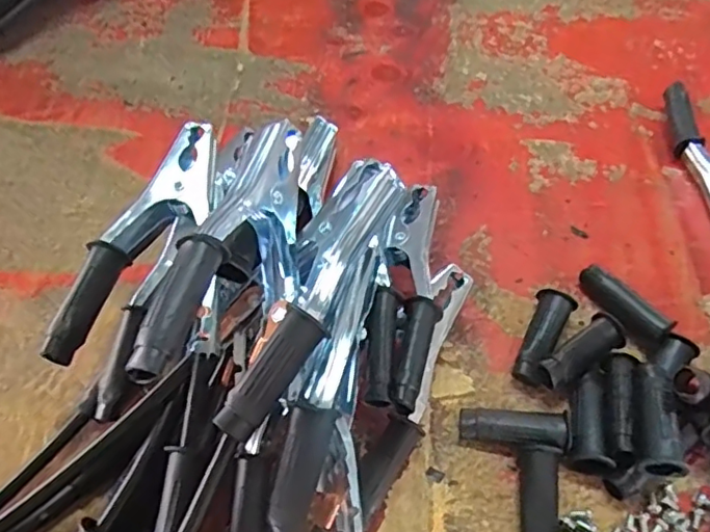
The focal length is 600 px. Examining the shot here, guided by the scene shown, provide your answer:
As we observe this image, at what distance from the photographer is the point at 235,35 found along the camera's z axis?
1.776 feet

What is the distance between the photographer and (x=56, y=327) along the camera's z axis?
0.28 meters

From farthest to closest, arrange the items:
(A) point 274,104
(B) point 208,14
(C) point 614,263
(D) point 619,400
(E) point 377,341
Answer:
(B) point 208,14, (A) point 274,104, (C) point 614,263, (D) point 619,400, (E) point 377,341

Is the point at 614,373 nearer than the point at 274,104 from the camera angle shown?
Yes

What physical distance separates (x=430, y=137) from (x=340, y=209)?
210mm

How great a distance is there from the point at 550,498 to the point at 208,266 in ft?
0.72

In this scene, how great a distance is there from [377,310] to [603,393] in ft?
0.48

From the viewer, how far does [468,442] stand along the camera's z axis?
0.35m

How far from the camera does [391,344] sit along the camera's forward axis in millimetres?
317

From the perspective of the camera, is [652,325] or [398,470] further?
[652,325]

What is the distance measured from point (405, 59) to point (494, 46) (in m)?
0.08

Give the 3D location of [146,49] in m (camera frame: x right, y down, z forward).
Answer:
(-0.186, -0.193, 0.534)

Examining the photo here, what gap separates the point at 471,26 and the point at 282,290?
1.224 feet

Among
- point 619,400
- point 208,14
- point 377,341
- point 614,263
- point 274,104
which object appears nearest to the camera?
point 377,341

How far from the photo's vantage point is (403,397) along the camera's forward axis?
300 mm

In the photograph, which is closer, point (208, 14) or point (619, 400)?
point (619, 400)

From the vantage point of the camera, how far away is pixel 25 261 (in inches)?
16.11

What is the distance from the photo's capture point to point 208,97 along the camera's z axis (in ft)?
1.65

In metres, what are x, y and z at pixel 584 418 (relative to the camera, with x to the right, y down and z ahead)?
(0.132, 0.088, 0.347)

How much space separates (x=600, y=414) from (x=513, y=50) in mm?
340

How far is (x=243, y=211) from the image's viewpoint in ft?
0.89

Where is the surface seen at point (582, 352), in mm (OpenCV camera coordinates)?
(139, 53, 368)

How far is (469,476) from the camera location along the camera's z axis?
0.34 meters
